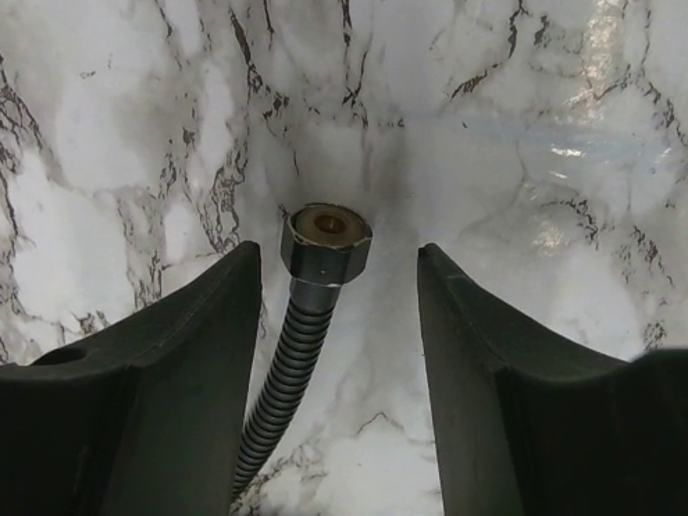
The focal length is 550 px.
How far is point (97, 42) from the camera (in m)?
0.142
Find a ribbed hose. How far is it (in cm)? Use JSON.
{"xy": [302, 335], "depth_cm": 16.3}
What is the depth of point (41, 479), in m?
0.052
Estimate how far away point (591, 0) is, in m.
0.127
